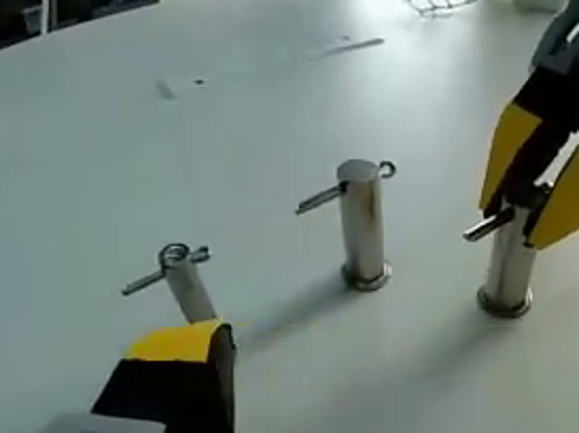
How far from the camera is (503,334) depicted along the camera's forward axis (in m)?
0.189

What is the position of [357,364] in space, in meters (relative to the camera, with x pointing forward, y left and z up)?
(0.193, -0.026, -0.066)

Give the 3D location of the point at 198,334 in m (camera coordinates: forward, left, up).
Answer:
(0.112, 0.025, -0.030)

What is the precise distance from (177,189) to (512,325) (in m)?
0.236

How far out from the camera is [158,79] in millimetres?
510

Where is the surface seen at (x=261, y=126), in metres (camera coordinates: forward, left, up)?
(0.386, 0.025, 0.076)

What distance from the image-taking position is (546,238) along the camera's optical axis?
149mm

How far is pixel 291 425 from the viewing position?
0.173 meters

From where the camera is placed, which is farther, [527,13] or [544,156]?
[527,13]

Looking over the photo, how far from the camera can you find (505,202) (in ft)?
0.540

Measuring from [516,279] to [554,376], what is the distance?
5.0cm

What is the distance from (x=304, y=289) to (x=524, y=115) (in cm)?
13.8

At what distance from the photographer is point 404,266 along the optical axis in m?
0.236

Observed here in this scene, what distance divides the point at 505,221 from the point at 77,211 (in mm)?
287

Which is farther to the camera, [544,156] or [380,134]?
[380,134]

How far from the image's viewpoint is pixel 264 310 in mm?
225

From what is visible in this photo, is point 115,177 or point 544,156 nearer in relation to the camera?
point 544,156

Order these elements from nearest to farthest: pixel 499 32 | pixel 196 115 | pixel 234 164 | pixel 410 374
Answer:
pixel 410 374 → pixel 234 164 → pixel 196 115 → pixel 499 32

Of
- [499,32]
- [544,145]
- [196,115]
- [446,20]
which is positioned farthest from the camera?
[446,20]

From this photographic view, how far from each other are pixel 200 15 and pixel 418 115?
56.2 centimetres

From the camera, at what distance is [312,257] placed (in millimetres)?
251

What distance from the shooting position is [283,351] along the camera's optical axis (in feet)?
0.671

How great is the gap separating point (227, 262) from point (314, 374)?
89mm
